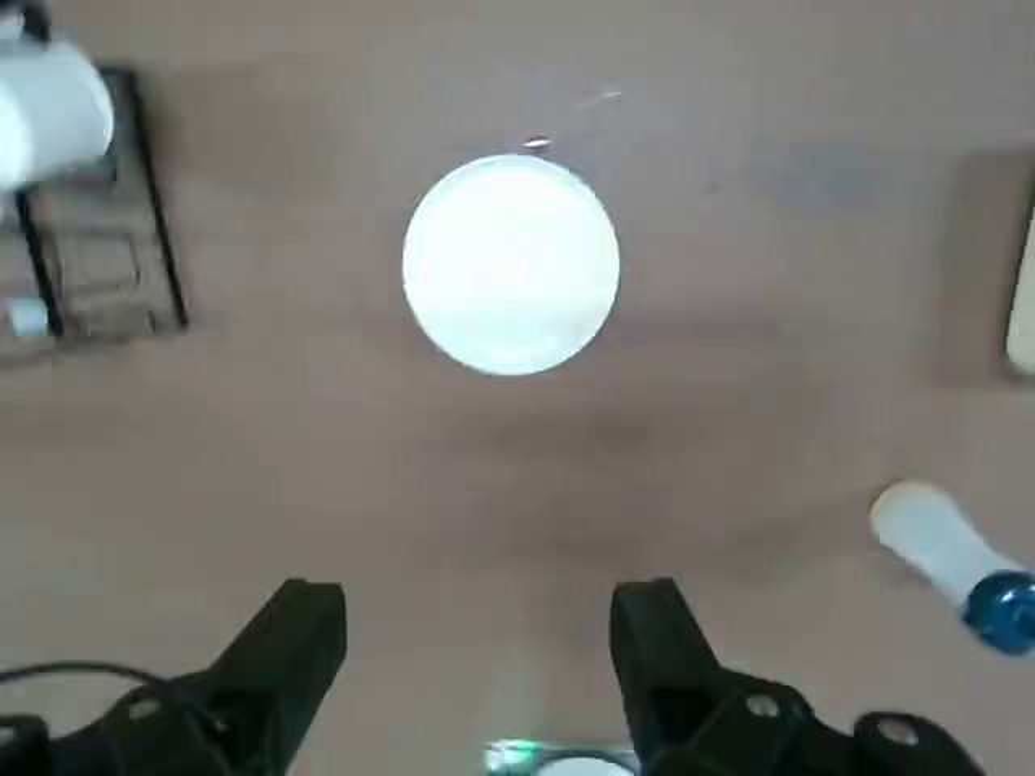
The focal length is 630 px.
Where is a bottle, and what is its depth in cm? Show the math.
Location: (917, 521)
Endpoints: (939, 590), (987, 541)
Size in the image = sqrt((987 - 939)^2 + (590 - 541)^2) = 69 px
True size ≈ 5.5 cm
Depth = focal length * true size / size in the image = 630 * 5.5 / 69 = 50.2 cm
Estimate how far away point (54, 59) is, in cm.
42.9
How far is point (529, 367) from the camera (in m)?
0.55
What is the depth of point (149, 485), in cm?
63.4
